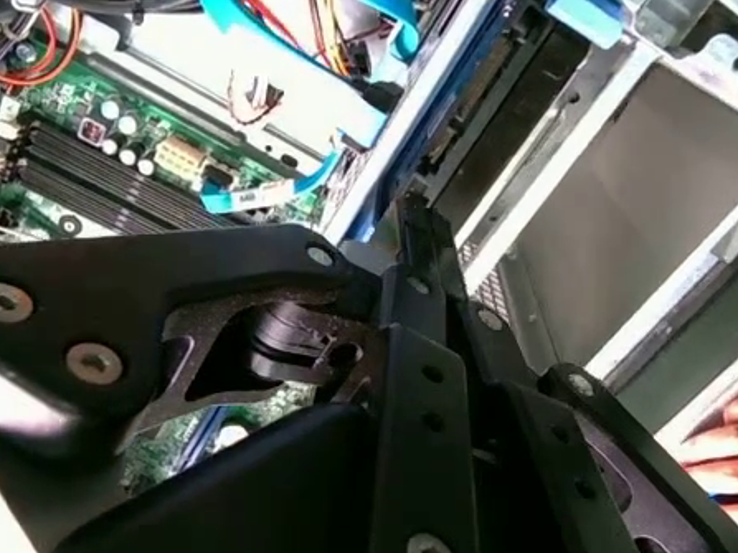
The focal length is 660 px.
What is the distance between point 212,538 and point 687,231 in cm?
17.2

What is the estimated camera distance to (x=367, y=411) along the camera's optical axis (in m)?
0.088

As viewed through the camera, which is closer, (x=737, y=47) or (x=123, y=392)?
(x=123, y=392)

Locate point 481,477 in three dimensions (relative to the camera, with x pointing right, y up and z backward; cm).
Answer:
(1.5, -2.8, -9.0)

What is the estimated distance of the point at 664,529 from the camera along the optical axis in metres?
0.098

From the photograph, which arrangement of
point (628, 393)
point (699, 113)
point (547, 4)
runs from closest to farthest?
1. point (547, 4)
2. point (628, 393)
3. point (699, 113)

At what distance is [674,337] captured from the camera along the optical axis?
165mm

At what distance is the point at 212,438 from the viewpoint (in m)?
0.399

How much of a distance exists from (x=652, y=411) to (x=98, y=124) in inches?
10.20

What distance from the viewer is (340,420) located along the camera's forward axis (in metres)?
0.087

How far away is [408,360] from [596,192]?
209 mm

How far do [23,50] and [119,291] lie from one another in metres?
0.258

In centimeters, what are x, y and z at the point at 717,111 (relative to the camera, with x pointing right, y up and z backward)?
(11.2, 5.3, -20.9)

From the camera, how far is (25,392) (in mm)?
67

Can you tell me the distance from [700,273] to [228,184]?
215 mm

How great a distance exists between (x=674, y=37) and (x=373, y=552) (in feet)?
0.448

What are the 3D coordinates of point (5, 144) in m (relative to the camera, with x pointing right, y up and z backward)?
(-0.162, 0.059, -0.292)

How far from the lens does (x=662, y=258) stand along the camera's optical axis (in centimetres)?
19.8

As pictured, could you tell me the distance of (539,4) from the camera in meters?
0.148

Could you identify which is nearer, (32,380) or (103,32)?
(32,380)

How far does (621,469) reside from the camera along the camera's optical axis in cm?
10.6

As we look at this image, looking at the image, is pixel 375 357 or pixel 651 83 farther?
pixel 651 83

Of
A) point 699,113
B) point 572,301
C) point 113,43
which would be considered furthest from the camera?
point 113,43
